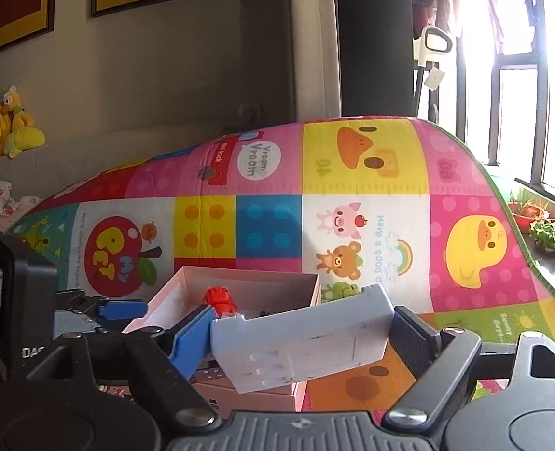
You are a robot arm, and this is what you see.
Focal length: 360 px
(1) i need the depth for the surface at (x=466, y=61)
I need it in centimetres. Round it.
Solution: 271 centimetres
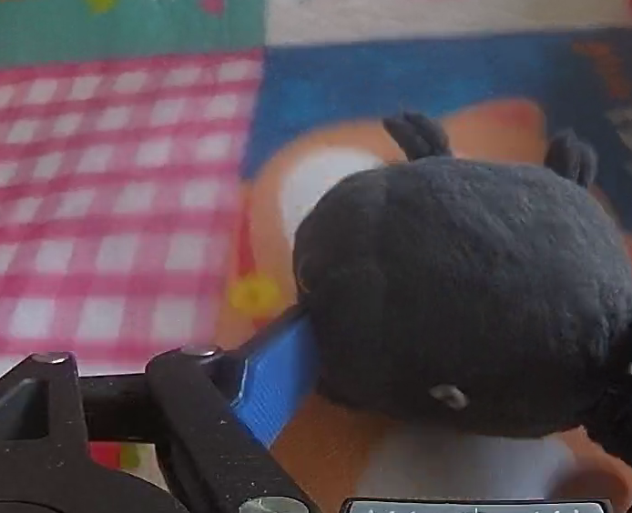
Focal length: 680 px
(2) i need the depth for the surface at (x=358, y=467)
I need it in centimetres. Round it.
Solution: 18 centimetres
